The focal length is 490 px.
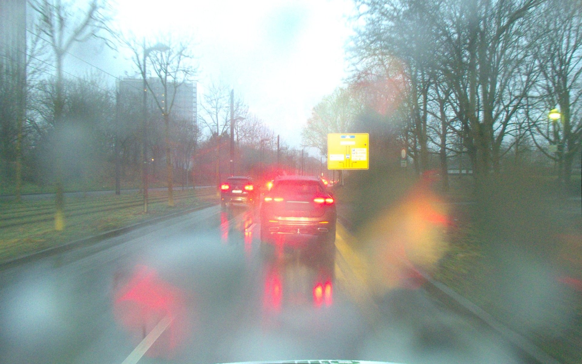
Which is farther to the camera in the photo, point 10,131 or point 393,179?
point 10,131

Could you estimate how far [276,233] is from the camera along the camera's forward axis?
36.1 ft

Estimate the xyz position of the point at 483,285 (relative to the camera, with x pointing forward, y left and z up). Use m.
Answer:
(6.67, -2.56, -1.38)

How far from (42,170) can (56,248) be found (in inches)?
1876

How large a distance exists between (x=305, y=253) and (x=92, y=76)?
98.1 feet

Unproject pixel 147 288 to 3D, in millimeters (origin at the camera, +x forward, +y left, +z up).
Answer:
(6869, 2080, -1466)

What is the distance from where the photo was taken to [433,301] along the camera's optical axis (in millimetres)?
6647

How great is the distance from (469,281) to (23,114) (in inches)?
1081

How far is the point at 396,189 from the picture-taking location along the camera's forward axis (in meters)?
41.7

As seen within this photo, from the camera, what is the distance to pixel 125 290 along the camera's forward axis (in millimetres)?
6805

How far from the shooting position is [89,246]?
10990 mm

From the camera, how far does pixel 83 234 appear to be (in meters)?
11.8

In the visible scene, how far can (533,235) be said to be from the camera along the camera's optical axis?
11.7 meters

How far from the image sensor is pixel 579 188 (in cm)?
3449

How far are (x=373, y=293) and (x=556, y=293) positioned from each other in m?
36.0

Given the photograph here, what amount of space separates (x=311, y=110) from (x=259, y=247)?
32.2 meters

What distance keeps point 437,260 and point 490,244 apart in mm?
2569

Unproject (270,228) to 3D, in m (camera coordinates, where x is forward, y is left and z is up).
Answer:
(10.98, 0.56, -1.07)

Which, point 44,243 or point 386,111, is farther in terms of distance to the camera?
point 386,111

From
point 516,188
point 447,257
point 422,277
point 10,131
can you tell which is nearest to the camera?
point 422,277

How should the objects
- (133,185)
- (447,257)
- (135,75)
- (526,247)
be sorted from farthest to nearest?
(133,185) > (135,75) > (526,247) > (447,257)

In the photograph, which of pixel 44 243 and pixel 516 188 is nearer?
pixel 44 243

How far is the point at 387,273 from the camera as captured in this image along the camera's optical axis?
4141 centimetres
